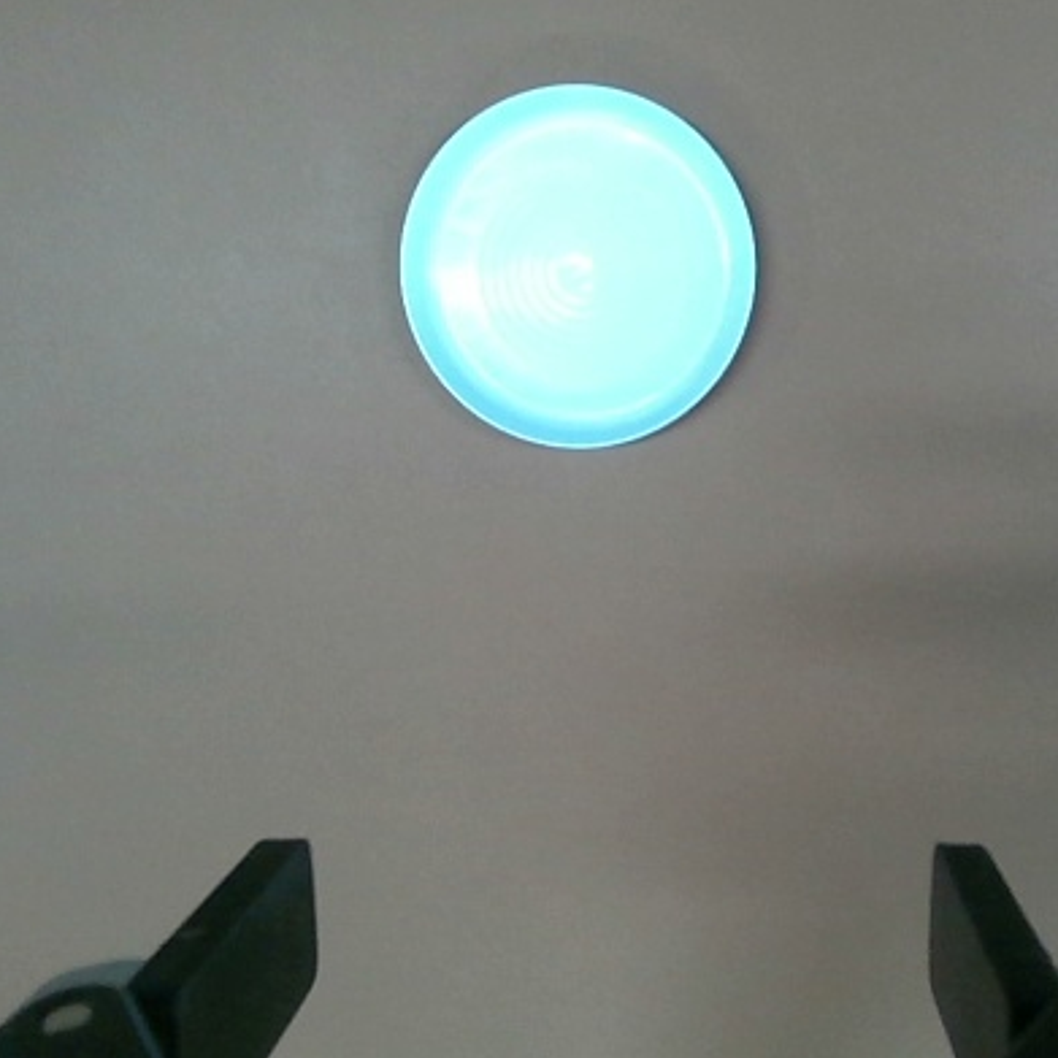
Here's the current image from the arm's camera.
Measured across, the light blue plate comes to 185 mm.
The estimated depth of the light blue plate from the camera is 558 mm.
